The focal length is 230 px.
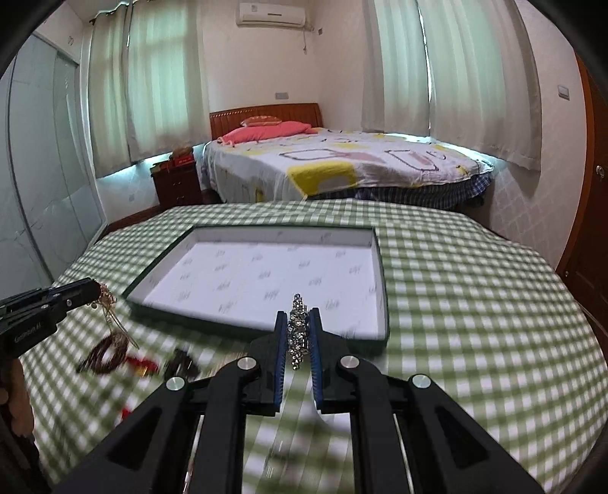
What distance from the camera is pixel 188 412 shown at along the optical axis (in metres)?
0.055

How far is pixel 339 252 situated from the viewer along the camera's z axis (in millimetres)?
361

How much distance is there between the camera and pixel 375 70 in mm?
1457

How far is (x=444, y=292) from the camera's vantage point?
0.867ft

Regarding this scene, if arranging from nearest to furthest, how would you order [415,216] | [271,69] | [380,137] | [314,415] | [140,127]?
[314,415] → [415,216] → [380,137] → [140,127] → [271,69]

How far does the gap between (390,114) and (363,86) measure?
0.448 metres

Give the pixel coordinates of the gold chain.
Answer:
(108, 304)

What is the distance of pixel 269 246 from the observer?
1.282ft

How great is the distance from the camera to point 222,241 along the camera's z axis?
419 mm

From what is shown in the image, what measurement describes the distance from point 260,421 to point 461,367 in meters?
0.199

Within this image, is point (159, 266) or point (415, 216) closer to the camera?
point (159, 266)

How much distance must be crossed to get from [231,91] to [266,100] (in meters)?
0.438

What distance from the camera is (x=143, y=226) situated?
22.11 inches

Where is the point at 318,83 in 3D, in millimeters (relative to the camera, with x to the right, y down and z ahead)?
(281, -2286, 2357)

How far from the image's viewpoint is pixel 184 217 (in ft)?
1.801

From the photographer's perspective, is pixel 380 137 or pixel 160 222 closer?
pixel 160 222

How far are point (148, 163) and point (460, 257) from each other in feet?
8.880

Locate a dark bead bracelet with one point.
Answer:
(102, 355)

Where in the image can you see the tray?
[382, 266]

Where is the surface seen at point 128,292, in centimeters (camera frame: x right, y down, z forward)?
(-23.8, 4.4, 26.6)
